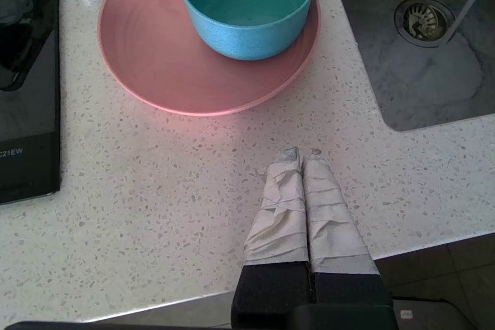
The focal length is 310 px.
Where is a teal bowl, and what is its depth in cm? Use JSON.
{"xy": [249, 28], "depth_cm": 24.8}
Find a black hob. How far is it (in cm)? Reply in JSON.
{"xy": [12, 64], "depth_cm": 29.8}
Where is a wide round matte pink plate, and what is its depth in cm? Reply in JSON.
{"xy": [190, 81], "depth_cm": 28.6}
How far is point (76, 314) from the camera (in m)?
0.237
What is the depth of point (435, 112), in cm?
29.4
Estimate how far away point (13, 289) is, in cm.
24.2
